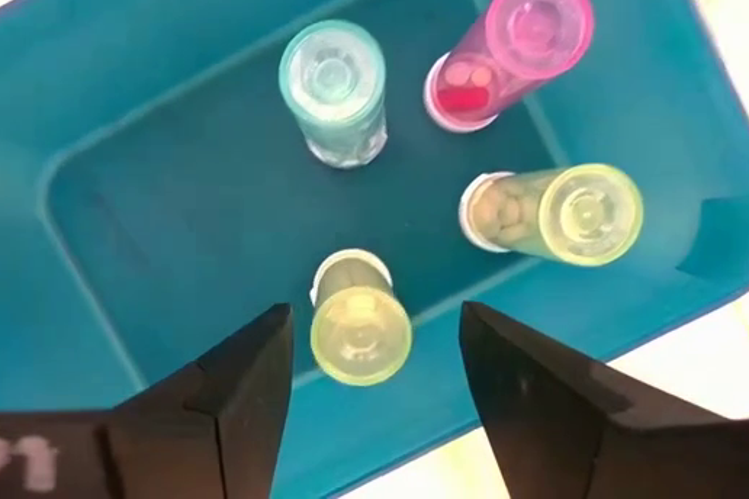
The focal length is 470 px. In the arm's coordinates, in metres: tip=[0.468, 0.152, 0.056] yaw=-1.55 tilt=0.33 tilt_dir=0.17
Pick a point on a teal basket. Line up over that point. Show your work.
Teal basket: pixel (161, 195)
Spot straight below the gripper: (382, 324)
Offset right in the picture ≈ -0.073 m
Offset up in the picture ≈ 0.035 m
Picture right, in the arm's axes = (cos(yaw), sin(yaw)) = (cos(-1.55), sin(-1.55)) = (0.021, -1.000)
Picture up, in the arm's axes = (-sin(yaw), cos(yaw)) = (1.000, 0.021)
Move = offset right × picture right + offset up × picture up = -0.073 × (0.021, -1.000) + 0.035 × (1.000, 0.021) = (0.033, 0.074) m
Goal = tip + move = (0.468, 0.152) + (0.033, 0.074) = (0.501, 0.226) m
Distance to move = √(0.033² + 0.074²) = 0.081 m
Lined up before the move (within 0.02 m)? 0.081 ≥ 0.02, so no
